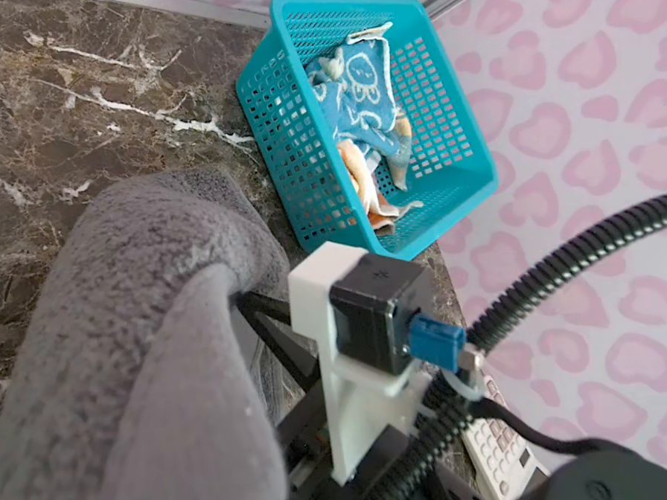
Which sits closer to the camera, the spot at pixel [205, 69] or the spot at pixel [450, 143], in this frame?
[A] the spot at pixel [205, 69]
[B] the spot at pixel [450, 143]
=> [A]
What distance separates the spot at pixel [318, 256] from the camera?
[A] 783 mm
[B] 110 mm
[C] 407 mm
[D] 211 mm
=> [D]
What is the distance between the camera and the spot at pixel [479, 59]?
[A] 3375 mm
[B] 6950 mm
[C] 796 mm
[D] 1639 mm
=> [C]
